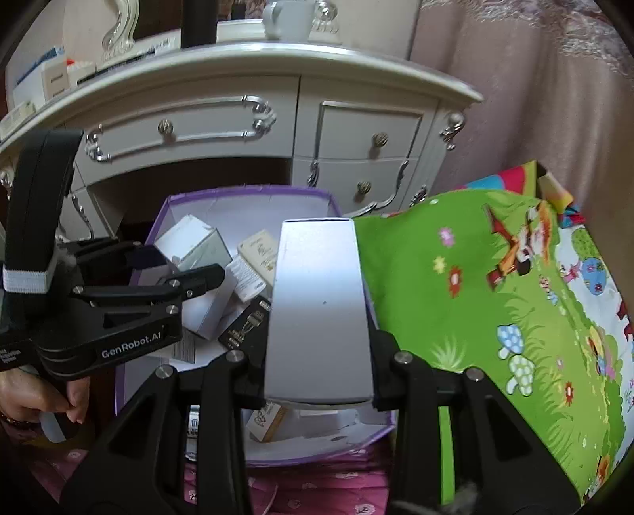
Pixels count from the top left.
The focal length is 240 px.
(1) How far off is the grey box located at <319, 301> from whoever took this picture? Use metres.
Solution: 0.090 metres
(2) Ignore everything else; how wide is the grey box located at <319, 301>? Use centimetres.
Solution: 3.5 centimetres
